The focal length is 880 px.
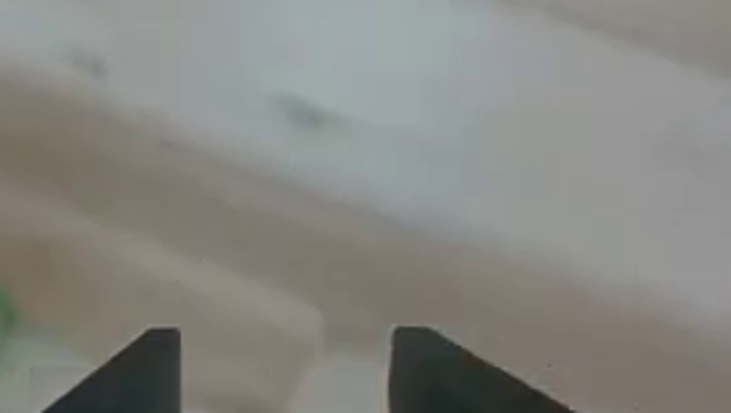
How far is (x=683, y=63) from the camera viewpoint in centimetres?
28.8

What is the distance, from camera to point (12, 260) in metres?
0.288

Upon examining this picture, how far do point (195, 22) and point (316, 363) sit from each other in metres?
0.121

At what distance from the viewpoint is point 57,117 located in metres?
0.291

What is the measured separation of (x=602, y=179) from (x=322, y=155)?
86mm

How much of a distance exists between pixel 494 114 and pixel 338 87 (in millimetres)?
50

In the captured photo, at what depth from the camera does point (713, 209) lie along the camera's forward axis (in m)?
0.285

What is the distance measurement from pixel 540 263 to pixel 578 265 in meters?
0.011

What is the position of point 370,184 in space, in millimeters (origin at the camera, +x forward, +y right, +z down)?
(287, 0, -7)

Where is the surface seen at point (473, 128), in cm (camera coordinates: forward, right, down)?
(28.8, 3.2, -2.5)

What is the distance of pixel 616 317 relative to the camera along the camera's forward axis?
0.928 feet

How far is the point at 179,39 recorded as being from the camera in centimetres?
29.2

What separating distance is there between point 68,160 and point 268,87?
7.3 cm

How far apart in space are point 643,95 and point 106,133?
0.565 ft

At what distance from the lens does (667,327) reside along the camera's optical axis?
28.2 cm

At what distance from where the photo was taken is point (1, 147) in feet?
0.955

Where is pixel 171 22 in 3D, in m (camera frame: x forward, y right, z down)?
(0.293, -0.067, -0.063)

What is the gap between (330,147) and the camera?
0.289m
